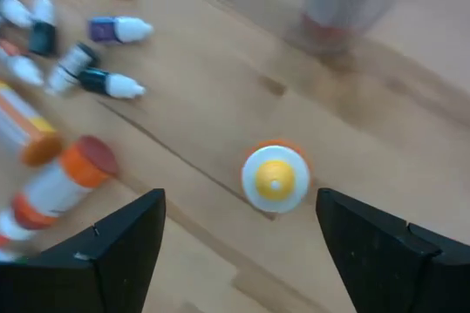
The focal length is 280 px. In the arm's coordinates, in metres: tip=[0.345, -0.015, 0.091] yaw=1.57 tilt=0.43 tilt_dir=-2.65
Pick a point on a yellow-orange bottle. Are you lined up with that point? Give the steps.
Yellow-orange bottle: at (11, 121)
Spot straight below the gripper: (265, 184)
Error right in the picture ≈ -0.186 m
Error up in the picture ≈ 0.045 m
Picture right, in the arm's axes = (cos(yaw), sin(yaw)) = (cos(1.57), sin(1.57)) = (0.001, 1.000)
Picture up, in the arm's axes = (-sin(yaw), cos(yaw)) = (-1.000, 0.001)
Move = error right × picture right + error up × picture up = -0.186 × (0.001, 1.000) + 0.045 × (-1.000, 0.001) = (-0.045, -0.186) m
New position = tip + move = (0.345, -0.015) + (-0.045, -0.186) = (0.300, -0.201) m
Distance to move = √((-0.045)² + (-0.186)²) = 0.191 m
Lined up (within 0.02 m)? 0.191 ≥ 0.02, so no
